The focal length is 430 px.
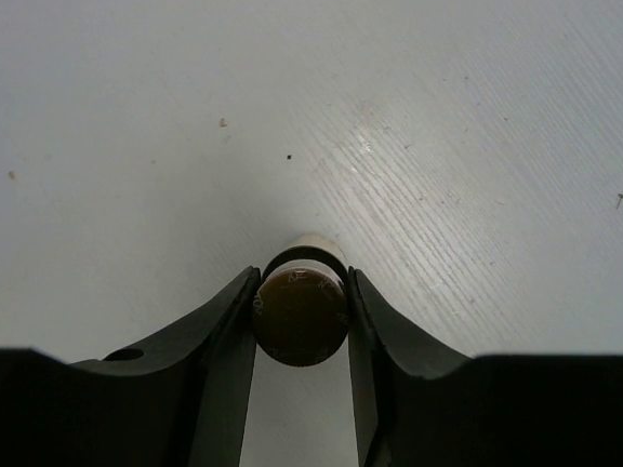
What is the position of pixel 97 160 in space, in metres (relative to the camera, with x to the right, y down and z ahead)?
(-0.145, -0.050, 0.290)

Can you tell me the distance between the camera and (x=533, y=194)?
0.878ft

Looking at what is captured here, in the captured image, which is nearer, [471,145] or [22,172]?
[471,145]

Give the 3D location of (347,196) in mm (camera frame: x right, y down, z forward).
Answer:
(24, -24, 277)

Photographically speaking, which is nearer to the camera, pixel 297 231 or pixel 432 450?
pixel 432 450

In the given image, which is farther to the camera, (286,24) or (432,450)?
(286,24)

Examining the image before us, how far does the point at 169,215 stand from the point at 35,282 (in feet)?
0.343

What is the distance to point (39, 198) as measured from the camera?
0.293 metres

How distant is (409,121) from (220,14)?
5.78 inches

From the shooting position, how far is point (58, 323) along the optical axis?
0.953ft

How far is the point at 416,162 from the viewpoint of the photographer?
0.898 ft

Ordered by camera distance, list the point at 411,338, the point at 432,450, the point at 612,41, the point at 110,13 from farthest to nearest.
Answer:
the point at 110,13
the point at 612,41
the point at 411,338
the point at 432,450

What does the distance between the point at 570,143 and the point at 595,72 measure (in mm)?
49

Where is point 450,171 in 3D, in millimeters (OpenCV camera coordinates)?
(90, -40, 272)

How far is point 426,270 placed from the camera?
0.893 feet

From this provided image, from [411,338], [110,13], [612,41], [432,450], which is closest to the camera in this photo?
[432,450]

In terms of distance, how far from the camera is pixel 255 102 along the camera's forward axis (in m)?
0.282

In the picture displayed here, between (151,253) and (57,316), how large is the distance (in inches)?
3.10

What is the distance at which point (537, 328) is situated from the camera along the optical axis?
0.267 meters

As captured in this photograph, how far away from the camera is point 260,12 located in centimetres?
28.3

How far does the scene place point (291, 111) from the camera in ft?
0.920

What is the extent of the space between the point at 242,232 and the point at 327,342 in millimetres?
173

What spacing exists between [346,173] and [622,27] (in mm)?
202
